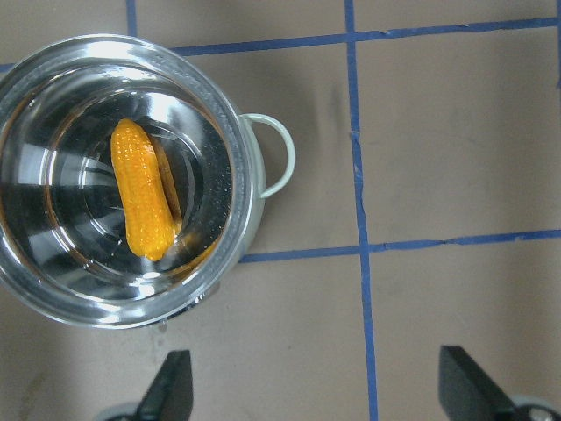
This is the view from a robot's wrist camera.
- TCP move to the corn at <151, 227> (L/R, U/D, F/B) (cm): left 13.5, then up 2.2, then forward 22.1
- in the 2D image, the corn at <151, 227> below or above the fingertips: above
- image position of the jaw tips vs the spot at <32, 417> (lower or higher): higher
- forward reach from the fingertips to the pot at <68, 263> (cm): 21.8
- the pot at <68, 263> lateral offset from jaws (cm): left 21.2
